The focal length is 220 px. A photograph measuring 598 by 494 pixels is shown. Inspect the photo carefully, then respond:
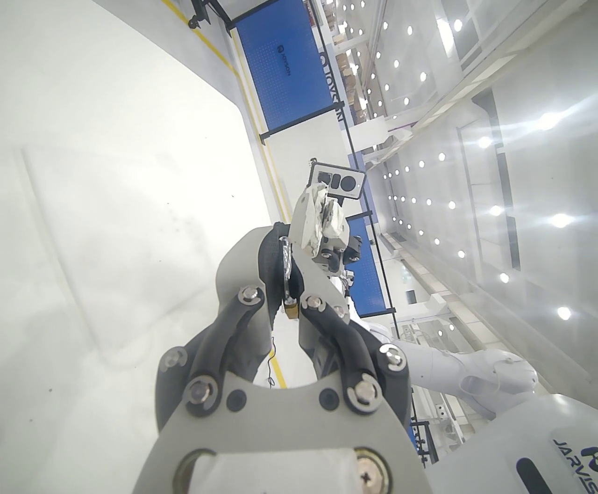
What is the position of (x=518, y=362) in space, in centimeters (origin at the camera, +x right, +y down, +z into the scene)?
(45.6, 23.1, 40.8)

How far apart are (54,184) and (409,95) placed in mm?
7148

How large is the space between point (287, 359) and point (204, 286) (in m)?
2.08

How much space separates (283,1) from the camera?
2365mm

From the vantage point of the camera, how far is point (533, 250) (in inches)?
142.74

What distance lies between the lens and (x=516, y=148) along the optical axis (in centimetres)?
353.0

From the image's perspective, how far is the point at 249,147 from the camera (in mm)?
702

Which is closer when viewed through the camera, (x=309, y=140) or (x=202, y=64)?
(x=202, y=64)

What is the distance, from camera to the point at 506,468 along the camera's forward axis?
0.25 m

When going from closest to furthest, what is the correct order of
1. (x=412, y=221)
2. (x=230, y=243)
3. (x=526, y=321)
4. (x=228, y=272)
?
(x=228, y=272) → (x=230, y=243) → (x=526, y=321) → (x=412, y=221)

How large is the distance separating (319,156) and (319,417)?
2.96m

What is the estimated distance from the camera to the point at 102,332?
0.21 meters

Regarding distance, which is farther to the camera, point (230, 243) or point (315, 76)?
point (315, 76)

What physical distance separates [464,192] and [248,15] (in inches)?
204.76

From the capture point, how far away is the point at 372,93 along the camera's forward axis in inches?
243.90

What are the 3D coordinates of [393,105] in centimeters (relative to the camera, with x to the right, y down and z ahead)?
(283.2, -387.4, 595.8)

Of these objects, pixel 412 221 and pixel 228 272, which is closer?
pixel 228 272

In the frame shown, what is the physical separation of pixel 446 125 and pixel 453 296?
163.01 inches

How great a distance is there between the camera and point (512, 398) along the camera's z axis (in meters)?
0.37

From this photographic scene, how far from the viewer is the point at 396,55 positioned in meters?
5.25

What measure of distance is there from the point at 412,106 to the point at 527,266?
4350mm

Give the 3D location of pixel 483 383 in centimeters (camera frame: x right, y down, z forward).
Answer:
(38.1, 27.0, 41.1)

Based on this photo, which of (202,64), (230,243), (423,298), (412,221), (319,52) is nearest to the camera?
(230,243)
